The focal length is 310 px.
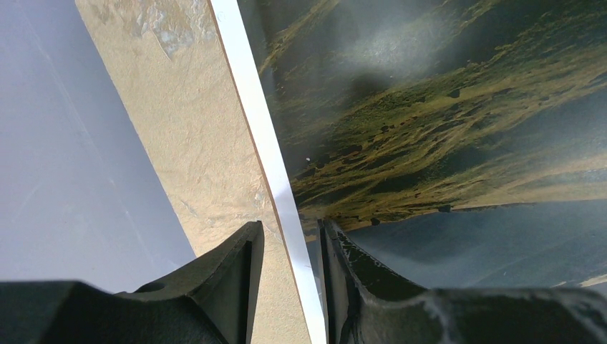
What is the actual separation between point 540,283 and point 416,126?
0.08m

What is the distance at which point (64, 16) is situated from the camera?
0.17 m

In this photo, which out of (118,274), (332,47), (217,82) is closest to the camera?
(332,47)

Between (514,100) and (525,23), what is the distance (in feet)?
0.08

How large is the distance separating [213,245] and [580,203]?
0.608 ft

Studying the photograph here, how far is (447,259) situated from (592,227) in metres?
0.05

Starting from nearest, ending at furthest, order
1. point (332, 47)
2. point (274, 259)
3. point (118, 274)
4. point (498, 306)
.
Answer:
point (498, 306), point (332, 47), point (274, 259), point (118, 274)

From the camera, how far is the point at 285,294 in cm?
18.9

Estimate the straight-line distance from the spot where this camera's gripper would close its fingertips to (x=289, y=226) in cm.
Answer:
1.6

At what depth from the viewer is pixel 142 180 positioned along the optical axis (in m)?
0.20

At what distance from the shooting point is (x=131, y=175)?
20.7 cm

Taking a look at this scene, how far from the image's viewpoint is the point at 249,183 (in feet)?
0.54

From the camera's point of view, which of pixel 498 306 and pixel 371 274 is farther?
pixel 371 274

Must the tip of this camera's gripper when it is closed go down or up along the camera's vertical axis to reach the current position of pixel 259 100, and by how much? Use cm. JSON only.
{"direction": "up", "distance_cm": 5.9}

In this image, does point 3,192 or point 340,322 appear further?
point 3,192

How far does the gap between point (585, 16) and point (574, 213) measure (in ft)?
0.21

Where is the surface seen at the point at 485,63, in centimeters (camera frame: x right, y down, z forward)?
(5.9, -3.7, 10.1)

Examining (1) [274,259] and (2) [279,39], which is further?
(1) [274,259]

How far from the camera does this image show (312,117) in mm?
134

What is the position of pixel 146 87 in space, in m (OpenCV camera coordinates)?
(-0.090, -0.048, 0.169)

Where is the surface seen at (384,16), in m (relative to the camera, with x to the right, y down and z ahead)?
(0.027, -0.055, 0.107)

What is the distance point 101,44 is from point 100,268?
5.73 inches

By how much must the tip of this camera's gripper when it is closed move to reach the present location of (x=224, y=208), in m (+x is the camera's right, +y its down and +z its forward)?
(-0.042, -0.005, 0.033)

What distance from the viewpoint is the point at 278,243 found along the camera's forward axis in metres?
0.17

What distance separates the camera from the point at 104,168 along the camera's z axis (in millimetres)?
214

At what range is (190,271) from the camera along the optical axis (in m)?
0.09

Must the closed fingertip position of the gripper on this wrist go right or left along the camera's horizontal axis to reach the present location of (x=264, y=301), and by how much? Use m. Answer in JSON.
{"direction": "left", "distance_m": 0.021}
